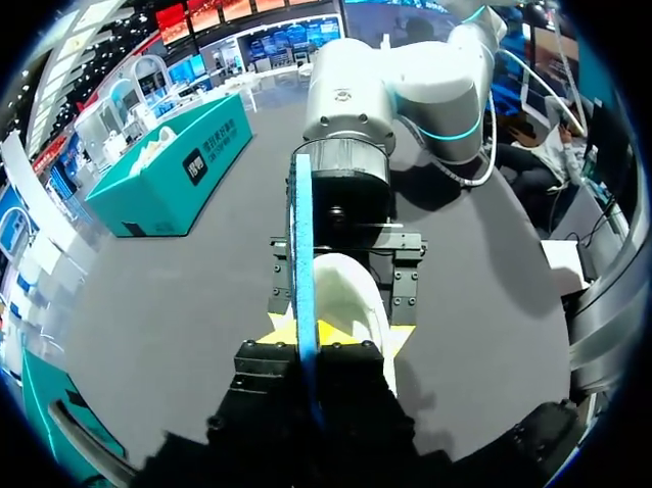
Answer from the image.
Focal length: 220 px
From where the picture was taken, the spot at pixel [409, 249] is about 15.6 centimetres away.
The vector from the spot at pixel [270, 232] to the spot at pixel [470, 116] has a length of 30.4 centimetres.
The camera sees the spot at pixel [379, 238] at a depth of 16.2 centimetres.
